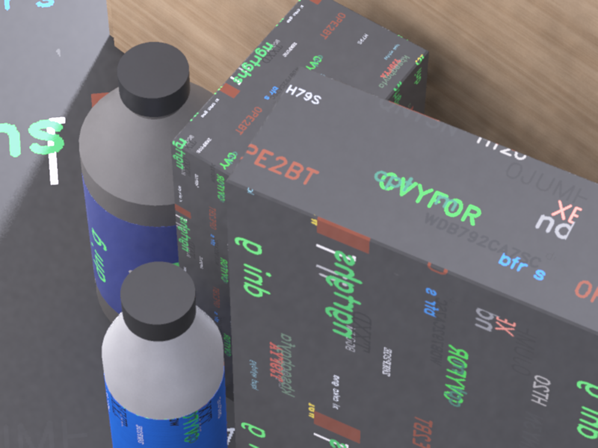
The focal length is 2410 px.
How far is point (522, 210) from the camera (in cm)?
80.7
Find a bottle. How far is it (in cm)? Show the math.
Position in the image: (164, 365)
Endpoints: (102, 358), (223, 353)
Span in pixels = √((223 - 102)² + (358 - 353)²) = 121 px
Actual span ≈ 5.0 cm
Distance from the camera = focal length · actual span / span in pixels = 2410 · 5.0 / 121 = 99.6 cm
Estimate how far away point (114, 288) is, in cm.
109.4
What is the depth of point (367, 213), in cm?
80.6
